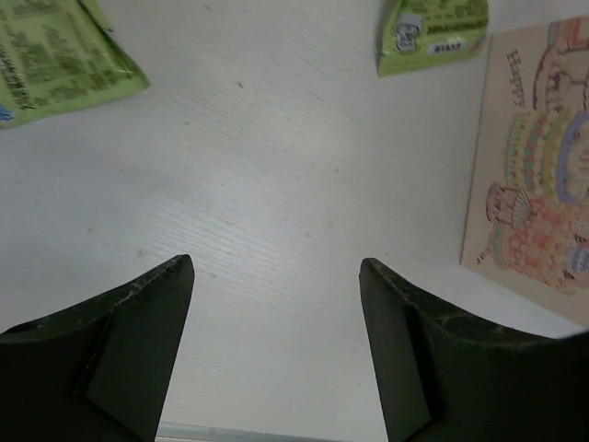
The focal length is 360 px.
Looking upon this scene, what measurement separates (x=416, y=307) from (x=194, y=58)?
7.94 inches

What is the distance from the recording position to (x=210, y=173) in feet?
0.810

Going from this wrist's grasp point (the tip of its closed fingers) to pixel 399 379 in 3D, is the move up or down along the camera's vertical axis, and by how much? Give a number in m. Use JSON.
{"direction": "down", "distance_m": 0.025}

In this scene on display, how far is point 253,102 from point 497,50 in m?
0.206

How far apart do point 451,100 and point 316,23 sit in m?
0.133

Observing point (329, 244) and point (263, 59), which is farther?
point (329, 244)

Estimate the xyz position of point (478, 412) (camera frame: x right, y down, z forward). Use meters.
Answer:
(0.033, 0.032, 0.061)

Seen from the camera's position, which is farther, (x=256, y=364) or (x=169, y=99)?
(x=256, y=364)

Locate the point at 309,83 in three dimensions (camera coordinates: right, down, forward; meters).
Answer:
(0.015, -0.099, 0.252)

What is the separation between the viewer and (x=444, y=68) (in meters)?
0.285

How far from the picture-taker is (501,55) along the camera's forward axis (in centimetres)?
28.6

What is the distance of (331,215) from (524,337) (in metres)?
0.223

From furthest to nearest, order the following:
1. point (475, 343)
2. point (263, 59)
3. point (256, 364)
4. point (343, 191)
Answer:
point (256, 364) → point (343, 191) → point (263, 59) → point (475, 343)

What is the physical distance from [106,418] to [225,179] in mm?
185

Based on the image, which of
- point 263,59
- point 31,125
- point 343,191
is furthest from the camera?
point 343,191

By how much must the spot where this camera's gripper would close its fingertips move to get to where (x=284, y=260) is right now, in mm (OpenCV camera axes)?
(3, 11, 137)

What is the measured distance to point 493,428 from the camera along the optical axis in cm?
5.8

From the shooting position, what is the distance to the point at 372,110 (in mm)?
275

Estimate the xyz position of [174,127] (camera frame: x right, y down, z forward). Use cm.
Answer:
(-7.2, -6.2, 23.0)

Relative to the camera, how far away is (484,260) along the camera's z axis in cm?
33.3

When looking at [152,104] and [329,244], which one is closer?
[152,104]

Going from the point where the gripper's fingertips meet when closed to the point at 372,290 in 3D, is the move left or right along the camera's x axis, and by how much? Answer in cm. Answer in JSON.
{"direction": "right", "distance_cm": 3.5}

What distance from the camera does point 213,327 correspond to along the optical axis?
0.283m

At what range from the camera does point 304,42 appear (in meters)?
0.242

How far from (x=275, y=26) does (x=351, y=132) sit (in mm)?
91

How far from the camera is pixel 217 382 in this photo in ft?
0.984

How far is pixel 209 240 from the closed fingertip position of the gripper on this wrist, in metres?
0.122
